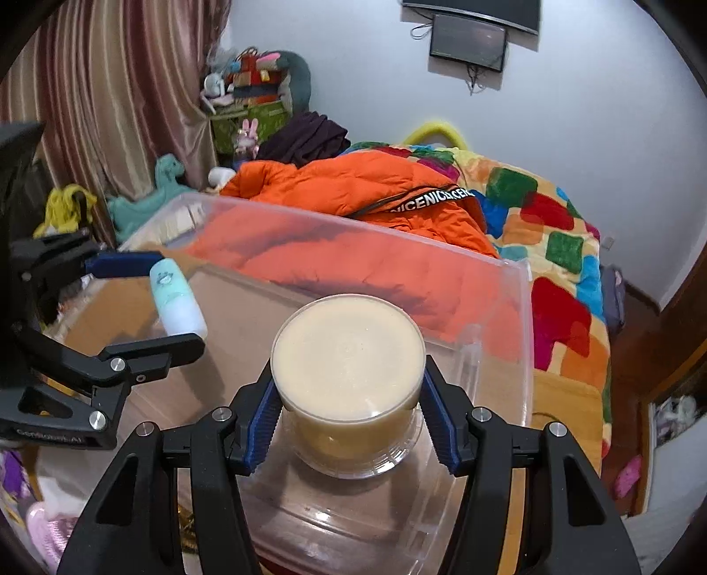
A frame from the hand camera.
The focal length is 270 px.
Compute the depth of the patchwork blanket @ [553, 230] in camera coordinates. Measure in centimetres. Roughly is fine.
Maybe 50 centimetres.
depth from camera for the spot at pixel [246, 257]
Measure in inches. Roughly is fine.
About 8 inches.
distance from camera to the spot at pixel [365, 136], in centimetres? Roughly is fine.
155 centimetres from the camera.
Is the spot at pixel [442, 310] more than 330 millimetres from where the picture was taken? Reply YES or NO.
NO.
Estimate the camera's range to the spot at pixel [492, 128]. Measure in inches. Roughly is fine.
I'd estimate 46 inches.
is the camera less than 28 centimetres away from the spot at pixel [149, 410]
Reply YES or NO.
YES.
